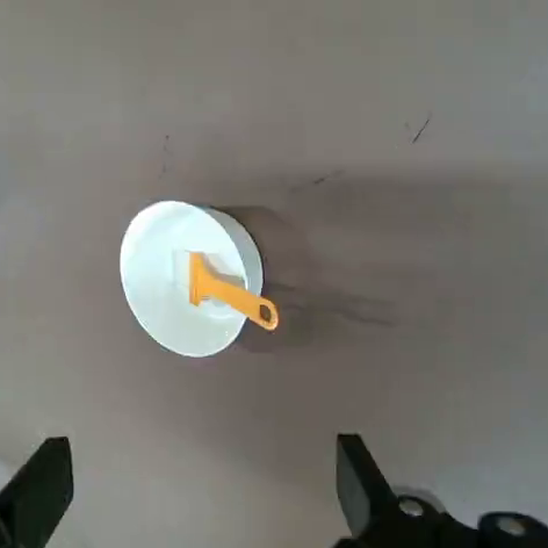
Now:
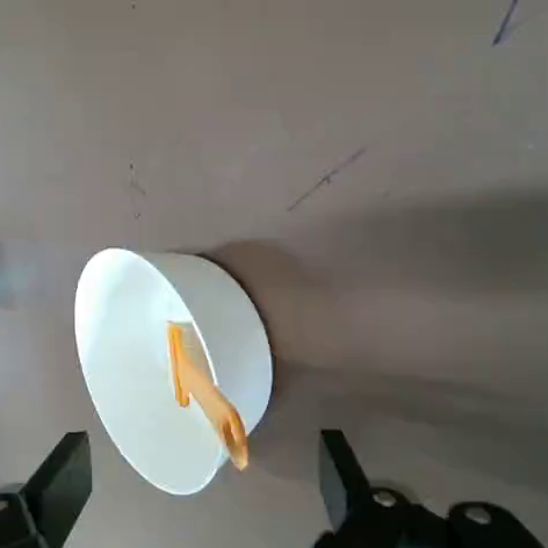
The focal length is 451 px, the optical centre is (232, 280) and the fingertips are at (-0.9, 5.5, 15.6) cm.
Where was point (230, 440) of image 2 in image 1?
[264, 318]
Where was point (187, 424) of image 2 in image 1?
[197, 316]
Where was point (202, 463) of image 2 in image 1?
[213, 340]
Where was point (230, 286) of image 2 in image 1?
[246, 234]
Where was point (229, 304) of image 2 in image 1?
[248, 245]
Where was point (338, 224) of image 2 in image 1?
[321, 207]
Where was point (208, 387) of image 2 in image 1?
[238, 290]
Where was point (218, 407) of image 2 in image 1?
[255, 301]
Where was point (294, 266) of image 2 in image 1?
[288, 227]
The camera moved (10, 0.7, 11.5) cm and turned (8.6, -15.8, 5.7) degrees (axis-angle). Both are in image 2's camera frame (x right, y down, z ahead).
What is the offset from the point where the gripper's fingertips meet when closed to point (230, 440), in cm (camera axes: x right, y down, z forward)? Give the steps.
Same point in image 1: (264, 318)
Lens distortion: small
Without the rotation = (264, 318) rotated by (-8.6, 15.8, -5.7) degrees = (405, 382)
Shift in x = 405 − 230 = 175 px
Pixels from centre = 405 − 232 = 173 px
Depth = (focal length × move right − pixels from centre × move ahead) ÷ shift = (451 × 10 − 173 × 11.5) ÷ 175 = (4510 − 1989.5) ÷ 175 = 2520.5 ÷ 175 = 14.4 cm
Right of the camera = (x − centre x) × depth ÷ focal length = (230 − 232) × 14.4 ÷ 451 = -0.1 cm
Down from the camera = (y − centre y) × depth ÷ focal length = (440 − 280) × 14.4 ÷ 451 = 5.1 cm
Offset = (right, down, depth) − fingertips = (-0.1, 5.1, 14.4) − (-0.9, 5.5, 15.6) = (0.8, -0.4, -1.2) cm
Is that point where the fingertips would close? yes
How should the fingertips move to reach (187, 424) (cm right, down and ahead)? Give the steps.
Same point in image 1: (197, 316)
Lens distortion: small
Without the rotation = (197, 316) rotated by (-8.6, 15.8, -5.7) degrees = (331, 384)
Shift in x = 331 − 187 = 144 px
Pixels from centre = 331 − 232 = 99 px
Depth = (focal length × move right − pixels from centre × move ahead) ÷ shift = (451 × 10 − 99 × 11.5) ÷ 144 = (4510 − 1138.5) ÷ 144 = 3371.5 ÷ 144 = 23.4 cm
Right of the camera = (x − centre x) × depth ÷ focal length = (187 − 232) × 23.4 ÷ 451 = -2.3 cm
Down from the camera = (y − centre y) × depth ÷ focal length = (424 − 280) × 23.4 ÷ 451 = 7.5 cm
Offset = (right, down, depth) − fingertips = (-2.3, 7.5, 23.4) − (-0.9, 5.5, 15.6) = (-1.4, 2.0, 7.8) cm
Is that point where the fingertips would close? no
